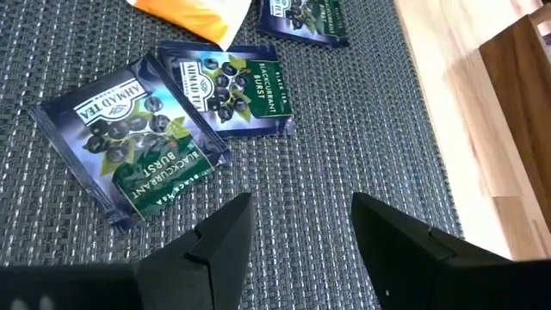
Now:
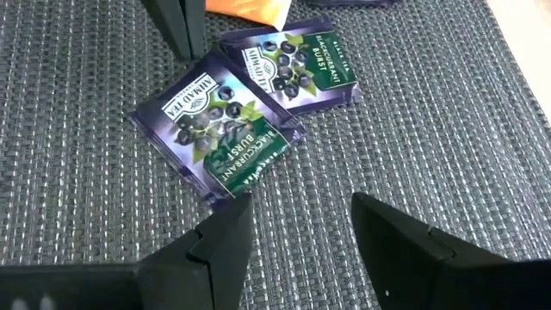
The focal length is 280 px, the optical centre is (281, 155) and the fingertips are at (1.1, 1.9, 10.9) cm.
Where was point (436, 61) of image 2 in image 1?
[366, 108]
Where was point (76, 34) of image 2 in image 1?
out of view
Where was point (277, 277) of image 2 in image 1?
out of view
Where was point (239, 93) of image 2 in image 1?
[168, 106]
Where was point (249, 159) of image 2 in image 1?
[166, 178]
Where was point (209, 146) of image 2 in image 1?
[124, 158]
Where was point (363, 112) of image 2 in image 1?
[294, 145]
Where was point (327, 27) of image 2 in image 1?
[272, 56]
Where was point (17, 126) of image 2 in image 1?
out of view
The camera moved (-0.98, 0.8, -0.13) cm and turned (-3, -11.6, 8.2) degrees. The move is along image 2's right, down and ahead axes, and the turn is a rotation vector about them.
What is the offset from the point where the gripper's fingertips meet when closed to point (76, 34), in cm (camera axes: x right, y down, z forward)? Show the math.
Match in image 1: out of view, so can't triangulate
Estimated depth ≈ 17.0 cm
Right of the camera ≈ -12.6 cm
Down from the camera ≈ -7.4 cm
From the fingertips = (right, down, depth) - fingertips = (-12.6, -7.4, 17.0) - (1.1, 1.9, 10.9) = (-13.7, -9.3, 6.1) cm
Between the fingers? no
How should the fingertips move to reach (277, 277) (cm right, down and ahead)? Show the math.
Match in image 1: out of view, so can't triangulate
Estimated depth ≈ 14.1 cm
Right of the camera = (x - centre x) * depth / focal length = (277 - 281) * 14.1 / 280 = -0.2 cm
Down from the camera = (y - centre y) * depth / focal length = (277 - 155) * 14.1 / 280 = 6.1 cm
From the fingertips = (right, down, depth) - fingertips = (-0.2, 6.1, 14.1) - (1.1, 1.9, 10.9) = (-1.3, 4.2, 3.2) cm
Between the fingers? no
